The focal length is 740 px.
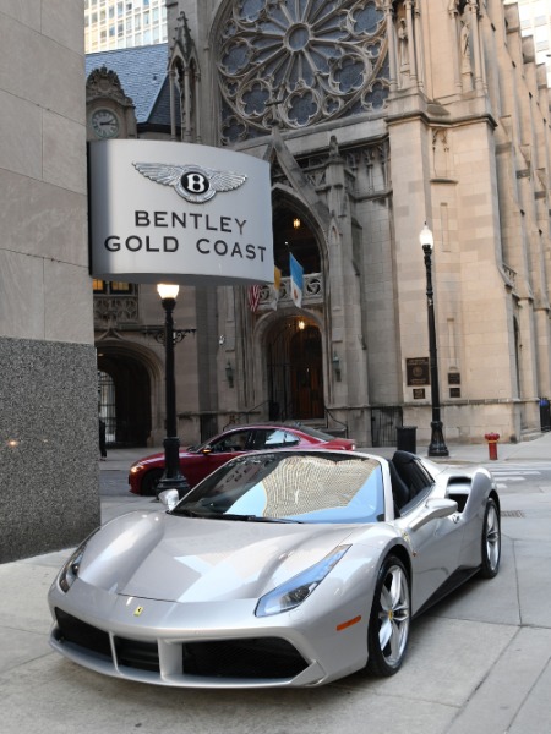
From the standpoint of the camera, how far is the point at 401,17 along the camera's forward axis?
89.4ft

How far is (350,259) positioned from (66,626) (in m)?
24.3

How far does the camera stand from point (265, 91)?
32781 millimetres

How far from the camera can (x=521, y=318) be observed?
3011cm

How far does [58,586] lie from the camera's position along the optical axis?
427 centimetres

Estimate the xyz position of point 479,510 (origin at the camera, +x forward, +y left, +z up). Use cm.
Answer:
(607, -166, -117)

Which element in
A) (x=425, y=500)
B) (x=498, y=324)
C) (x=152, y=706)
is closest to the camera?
(x=152, y=706)

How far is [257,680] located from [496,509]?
3703 mm

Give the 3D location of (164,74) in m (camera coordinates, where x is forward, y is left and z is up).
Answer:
(40.25, 5.99, 15.86)

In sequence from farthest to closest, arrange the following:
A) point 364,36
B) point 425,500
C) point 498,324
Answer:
point 364,36, point 498,324, point 425,500

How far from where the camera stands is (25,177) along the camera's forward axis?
25.5ft

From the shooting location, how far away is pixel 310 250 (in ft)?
106

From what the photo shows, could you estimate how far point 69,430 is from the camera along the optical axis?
8.01 metres

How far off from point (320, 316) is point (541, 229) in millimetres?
14532

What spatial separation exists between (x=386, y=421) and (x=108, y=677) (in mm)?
23536

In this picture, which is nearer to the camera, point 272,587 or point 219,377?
point 272,587

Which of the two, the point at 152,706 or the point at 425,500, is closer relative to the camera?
the point at 152,706

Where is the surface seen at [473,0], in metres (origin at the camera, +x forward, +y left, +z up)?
(27.42, -7.28, 13.51)

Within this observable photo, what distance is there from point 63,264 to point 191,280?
6.37 feet

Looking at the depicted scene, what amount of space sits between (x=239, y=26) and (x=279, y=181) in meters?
9.01

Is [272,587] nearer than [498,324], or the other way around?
[272,587]

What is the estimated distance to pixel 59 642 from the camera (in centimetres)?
400

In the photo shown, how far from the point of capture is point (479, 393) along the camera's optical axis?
25891 millimetres
